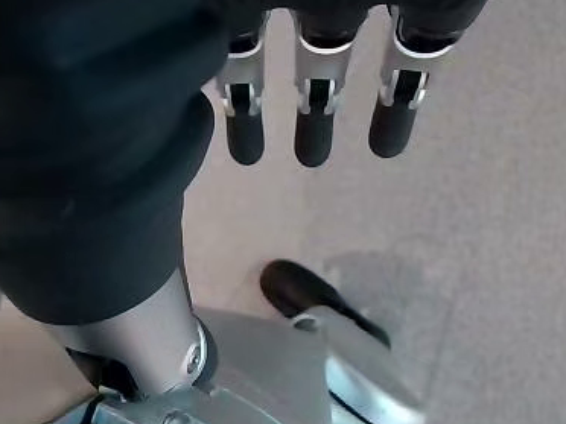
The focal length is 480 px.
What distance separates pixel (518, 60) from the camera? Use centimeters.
It's about 67 centimeters away.
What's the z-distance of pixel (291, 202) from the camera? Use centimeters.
Depth: 68 centimeters.
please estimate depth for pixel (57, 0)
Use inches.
It's 2 inches away.
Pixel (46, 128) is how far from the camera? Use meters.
0.06 meters or so.
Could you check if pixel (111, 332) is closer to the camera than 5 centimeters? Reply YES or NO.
NO
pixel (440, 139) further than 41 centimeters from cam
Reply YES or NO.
YES
